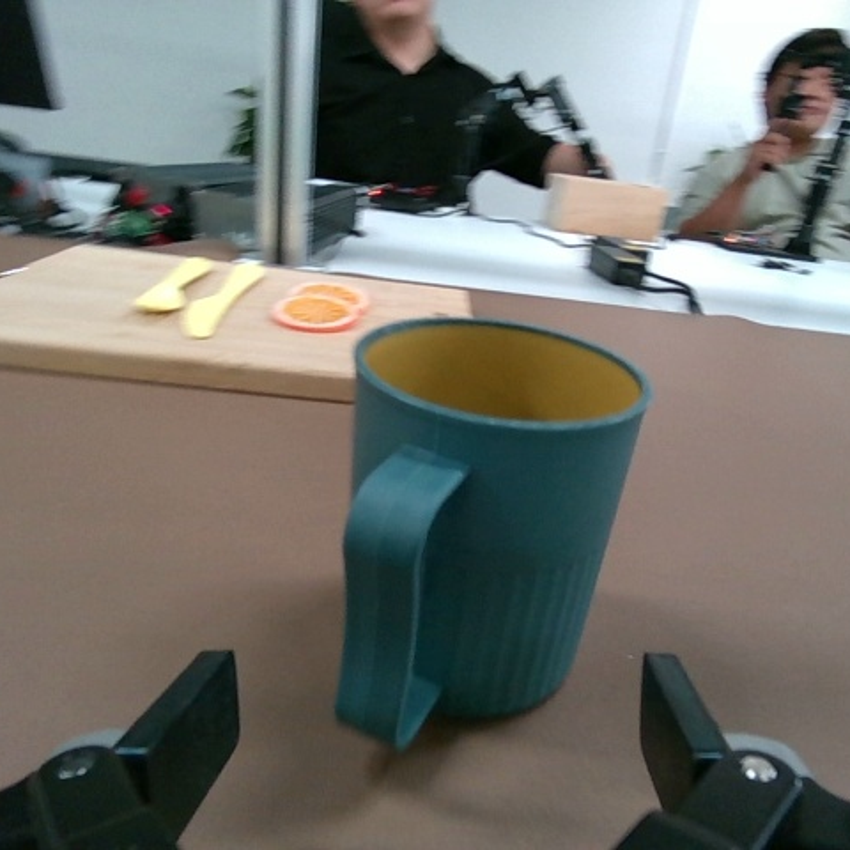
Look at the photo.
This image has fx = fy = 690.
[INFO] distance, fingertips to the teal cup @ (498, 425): 6.6 cm.
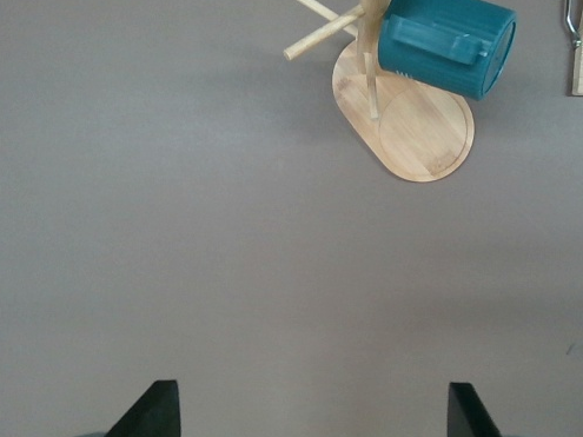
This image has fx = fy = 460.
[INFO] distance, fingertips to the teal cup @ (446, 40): 30.4 cm.
